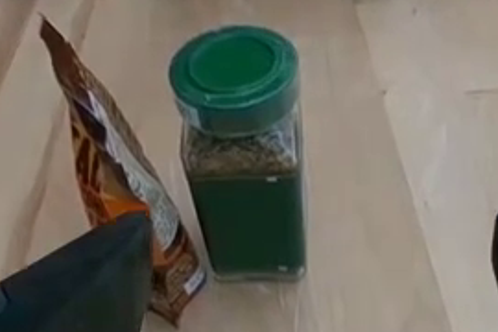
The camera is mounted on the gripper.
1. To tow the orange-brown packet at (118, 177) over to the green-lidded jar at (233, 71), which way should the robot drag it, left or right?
right
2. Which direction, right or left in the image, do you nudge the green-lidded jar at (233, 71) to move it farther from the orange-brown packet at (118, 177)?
right
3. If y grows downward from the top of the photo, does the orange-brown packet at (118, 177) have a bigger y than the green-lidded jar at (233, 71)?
yes
